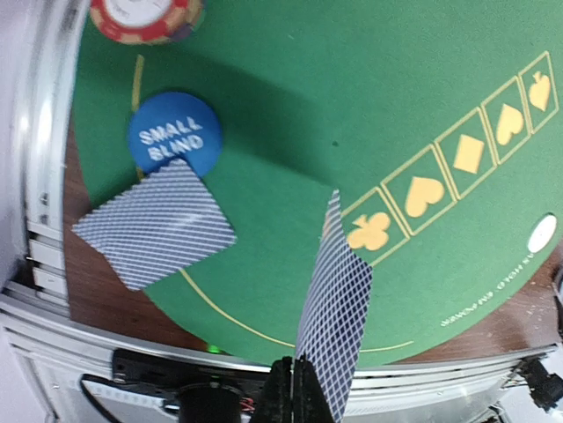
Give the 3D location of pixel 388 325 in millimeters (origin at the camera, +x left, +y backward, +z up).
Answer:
(-93, -259, -100)

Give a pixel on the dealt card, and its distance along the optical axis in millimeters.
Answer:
[157,225], 154 millimeters

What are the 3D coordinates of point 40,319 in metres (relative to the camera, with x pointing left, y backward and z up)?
(0.221, -0.187, -0.088)

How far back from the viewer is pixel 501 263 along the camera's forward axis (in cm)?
25.4

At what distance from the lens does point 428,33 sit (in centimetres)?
13.0

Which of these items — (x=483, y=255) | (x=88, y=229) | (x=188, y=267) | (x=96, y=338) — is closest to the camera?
(x=88, y=229)

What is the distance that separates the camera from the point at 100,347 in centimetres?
21.2

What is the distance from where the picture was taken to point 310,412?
0.061 m

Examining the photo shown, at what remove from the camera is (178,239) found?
0.162m

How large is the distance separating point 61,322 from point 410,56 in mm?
325

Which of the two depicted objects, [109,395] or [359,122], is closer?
[359,122]

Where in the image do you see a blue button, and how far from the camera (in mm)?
(171, 134), 133 mm

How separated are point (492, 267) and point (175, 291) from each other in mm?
293

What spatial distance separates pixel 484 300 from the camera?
28.5 centimetres

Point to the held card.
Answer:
[334,308]

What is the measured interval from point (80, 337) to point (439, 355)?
417 mm

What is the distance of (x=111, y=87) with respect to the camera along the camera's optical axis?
117 millimetres

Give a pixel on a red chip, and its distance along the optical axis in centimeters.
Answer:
(145, 13), 7.9 centimeters

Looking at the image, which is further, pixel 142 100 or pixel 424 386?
pixel 424 386

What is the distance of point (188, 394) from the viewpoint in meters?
0.233

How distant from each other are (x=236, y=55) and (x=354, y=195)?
0.104m
